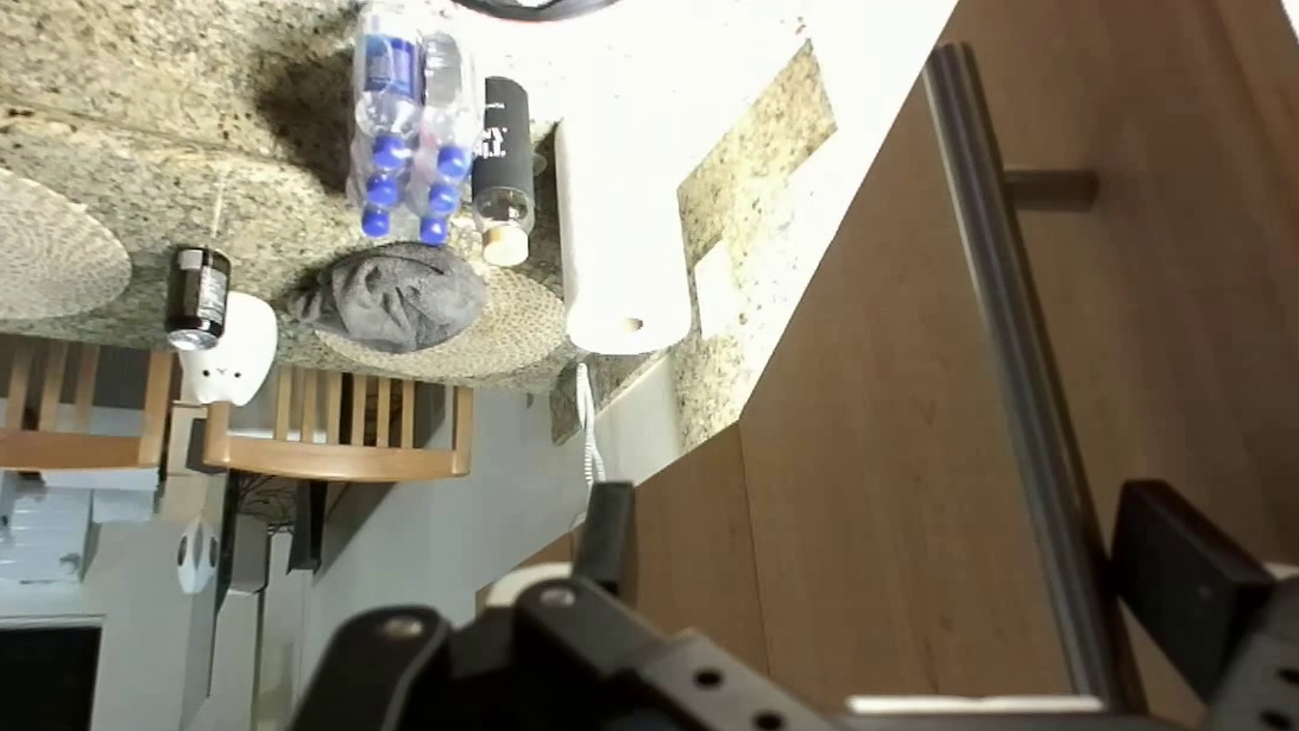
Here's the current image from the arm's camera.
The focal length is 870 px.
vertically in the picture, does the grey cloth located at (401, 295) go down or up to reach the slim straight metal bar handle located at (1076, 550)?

Down

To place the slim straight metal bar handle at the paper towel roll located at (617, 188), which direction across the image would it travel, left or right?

Left

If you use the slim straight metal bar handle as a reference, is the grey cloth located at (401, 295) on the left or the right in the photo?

Left

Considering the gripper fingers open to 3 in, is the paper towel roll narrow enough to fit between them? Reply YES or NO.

NO

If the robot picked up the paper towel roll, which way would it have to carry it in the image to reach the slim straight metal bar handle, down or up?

Down

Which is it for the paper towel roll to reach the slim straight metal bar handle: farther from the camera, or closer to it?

Closer

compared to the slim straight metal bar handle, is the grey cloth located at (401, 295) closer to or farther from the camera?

Farther

